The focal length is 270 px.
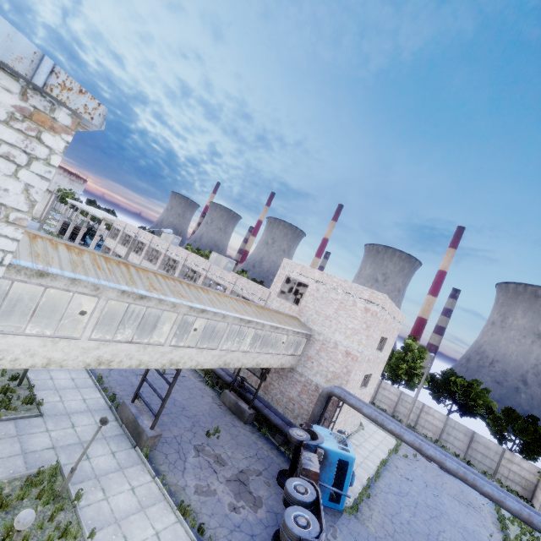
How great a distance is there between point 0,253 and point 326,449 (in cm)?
1575

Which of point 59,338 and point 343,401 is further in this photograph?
point 343,401

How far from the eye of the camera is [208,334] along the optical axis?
1803 cm

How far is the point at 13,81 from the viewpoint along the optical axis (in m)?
4.28

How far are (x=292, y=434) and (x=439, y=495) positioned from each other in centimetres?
1625

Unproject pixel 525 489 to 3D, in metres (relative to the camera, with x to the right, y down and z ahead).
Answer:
(28.09, 24.18, 29.81)

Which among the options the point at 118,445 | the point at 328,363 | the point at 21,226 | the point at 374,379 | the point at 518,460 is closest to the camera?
the point at 21,226

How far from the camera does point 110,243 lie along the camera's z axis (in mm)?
45281

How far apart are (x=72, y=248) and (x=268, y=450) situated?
1611 cm

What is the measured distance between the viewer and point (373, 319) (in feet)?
64.1

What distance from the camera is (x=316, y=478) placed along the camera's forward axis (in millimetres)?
11859

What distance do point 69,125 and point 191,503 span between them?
45.7 ft

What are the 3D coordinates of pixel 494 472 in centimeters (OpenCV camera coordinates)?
(2604, 2340, 3139)

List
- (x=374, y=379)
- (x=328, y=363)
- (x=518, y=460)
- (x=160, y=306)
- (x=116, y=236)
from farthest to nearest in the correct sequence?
(x=116, y=236)
(x=518, y=460)
(x=374, y=379)
(x=328, y=363)
(x=160, y=306)

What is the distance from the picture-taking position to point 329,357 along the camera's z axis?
2044 cm

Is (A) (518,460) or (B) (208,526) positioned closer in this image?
(B) (208,526)

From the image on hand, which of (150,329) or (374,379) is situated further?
(374,379)

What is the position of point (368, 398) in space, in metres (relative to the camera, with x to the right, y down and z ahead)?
(9.60, 12.59, 26.59)

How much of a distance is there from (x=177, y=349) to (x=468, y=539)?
22.8 metres

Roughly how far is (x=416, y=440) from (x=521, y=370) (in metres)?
95.0

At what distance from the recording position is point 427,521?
1755cm

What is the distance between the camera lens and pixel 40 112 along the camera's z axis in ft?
15.1

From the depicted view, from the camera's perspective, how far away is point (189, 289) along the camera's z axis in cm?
1261
